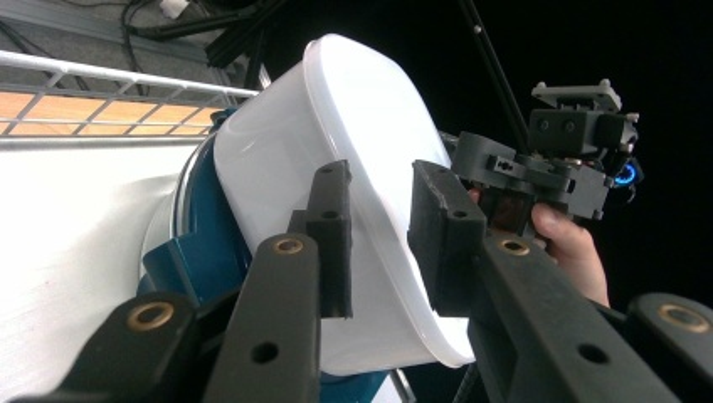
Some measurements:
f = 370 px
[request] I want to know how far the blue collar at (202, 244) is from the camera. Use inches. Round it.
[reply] Approx. 5 inches.
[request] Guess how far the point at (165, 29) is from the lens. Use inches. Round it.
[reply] Approx. 54 inches.
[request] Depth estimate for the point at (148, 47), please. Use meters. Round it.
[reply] Approx. 1.38 meters.
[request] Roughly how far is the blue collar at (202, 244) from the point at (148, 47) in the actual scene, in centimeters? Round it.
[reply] Approx. 156 centimeters.
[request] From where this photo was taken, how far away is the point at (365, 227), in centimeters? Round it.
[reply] Approx. 12 centimeters.
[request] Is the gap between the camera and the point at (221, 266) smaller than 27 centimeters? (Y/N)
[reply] Y.
